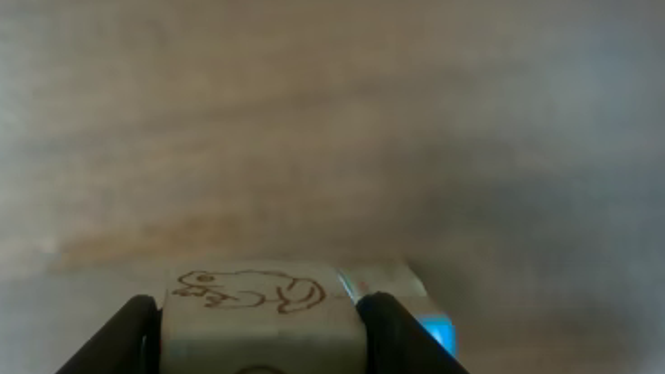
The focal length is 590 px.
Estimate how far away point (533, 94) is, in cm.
27.6
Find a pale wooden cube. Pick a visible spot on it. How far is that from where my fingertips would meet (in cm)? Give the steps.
Where the fingertips would meet: pixel (259, 324), depth ≈ 9.5 cm
Pale wooden cube: pixel (261, 331), depth ≈ 8.4 cm
Ahead = object depth − fingertip depth = 8.4 − 9.5 = -1.1 cm
Right of the fingertips ≈ 0.0 cm
Down from the fingertips ≈ -0.3 cm
Total distance = √(ahead² + right² + down²) = √((-1.1)² + 0.0² + (-0.3)²) = 1.1 cm
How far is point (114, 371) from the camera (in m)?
0.069
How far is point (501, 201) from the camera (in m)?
0.279
